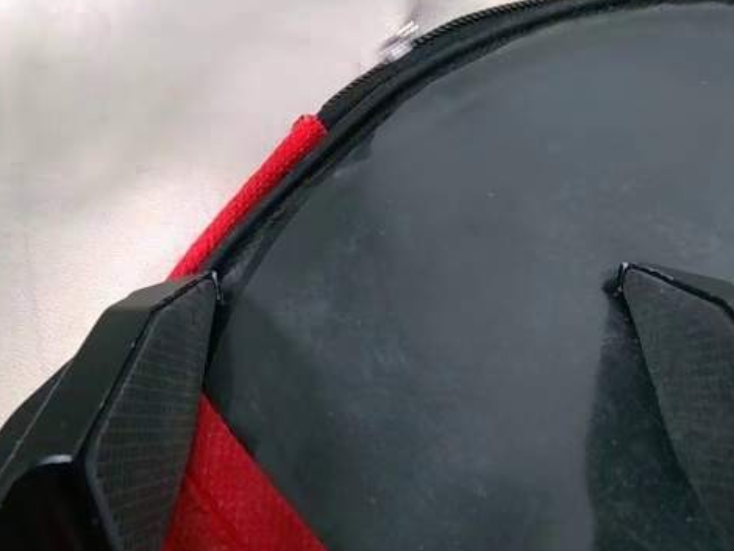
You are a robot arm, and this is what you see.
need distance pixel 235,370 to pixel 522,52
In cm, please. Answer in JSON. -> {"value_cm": 8.3}
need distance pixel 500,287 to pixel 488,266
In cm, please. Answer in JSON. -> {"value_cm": 0.4}
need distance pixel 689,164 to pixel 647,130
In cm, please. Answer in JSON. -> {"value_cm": 1.0}
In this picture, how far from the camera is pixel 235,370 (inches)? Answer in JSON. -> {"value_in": 3.8}
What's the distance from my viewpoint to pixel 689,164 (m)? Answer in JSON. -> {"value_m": 0.116}
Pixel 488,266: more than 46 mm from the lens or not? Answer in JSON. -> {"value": true}
